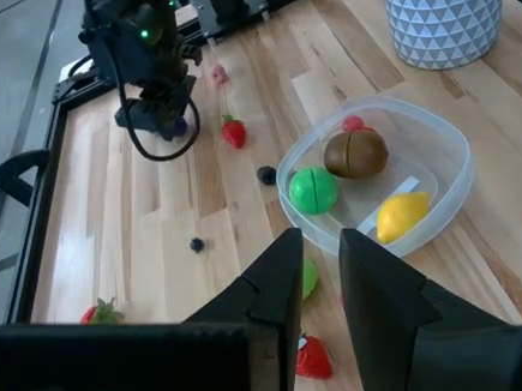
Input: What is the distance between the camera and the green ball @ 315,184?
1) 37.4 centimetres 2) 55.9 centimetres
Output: 1) 37.4 centimetres
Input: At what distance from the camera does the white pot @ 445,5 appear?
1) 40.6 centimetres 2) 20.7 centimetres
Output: 1) 40.6 centimetres
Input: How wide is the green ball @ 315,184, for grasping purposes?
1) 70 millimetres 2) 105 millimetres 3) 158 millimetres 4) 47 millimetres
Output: 4) 47 millimetres
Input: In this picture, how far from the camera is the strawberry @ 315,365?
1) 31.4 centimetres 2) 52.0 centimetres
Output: 1) 31.4 centimetres
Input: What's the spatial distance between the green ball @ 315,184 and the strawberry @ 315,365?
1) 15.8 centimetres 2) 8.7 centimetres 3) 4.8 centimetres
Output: 1) 15.8 centimetres
